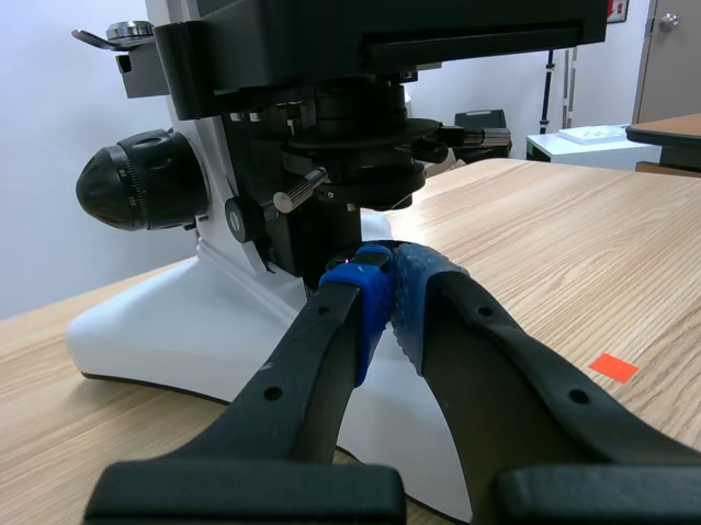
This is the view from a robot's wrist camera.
the spot at pixel column 318, row 64 depth (millimetres): 93
lens-to-spot at pixel column 20, row 384 distance (millimetres): 295
the spot at pixel column 586, row 133 z-depth (millimetres): 1876
straight-line distance the spot at pixel column 167, row 251 to the spot at pixel column 136, row 433 (millimetres): 1189
the spot at pixel column 136, row 433 camera range (millimetres): 239
proximity winner the spot at pixel column 167, row 251 vs the spot at pixel column 264, row 398: spot at pixel column 264, row 398
